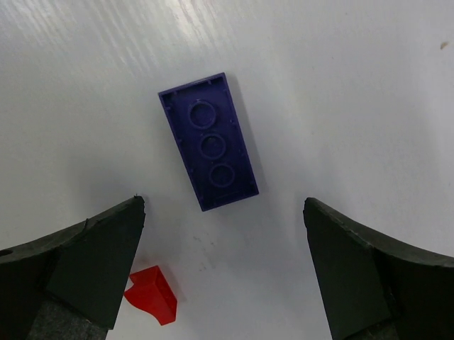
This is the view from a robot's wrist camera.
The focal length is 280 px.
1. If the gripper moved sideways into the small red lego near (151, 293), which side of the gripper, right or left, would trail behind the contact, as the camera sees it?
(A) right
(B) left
(A) right
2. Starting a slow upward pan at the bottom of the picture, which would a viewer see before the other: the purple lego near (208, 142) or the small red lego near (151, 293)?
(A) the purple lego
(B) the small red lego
(B) the small red lego
